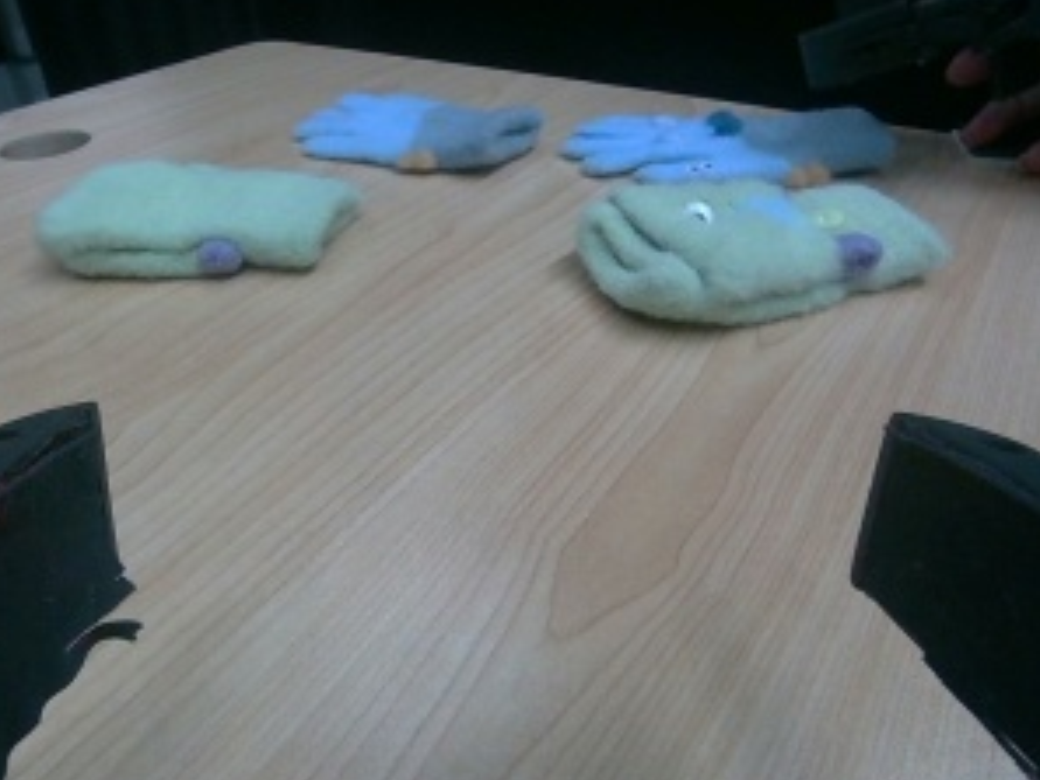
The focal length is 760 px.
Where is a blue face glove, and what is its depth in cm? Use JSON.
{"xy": [411, 134], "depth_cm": 37.2}
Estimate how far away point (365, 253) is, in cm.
29.3
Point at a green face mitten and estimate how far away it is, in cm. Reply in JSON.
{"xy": [716, 253], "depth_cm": 23.2}
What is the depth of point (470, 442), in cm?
20.1
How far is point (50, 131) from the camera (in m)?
0.444
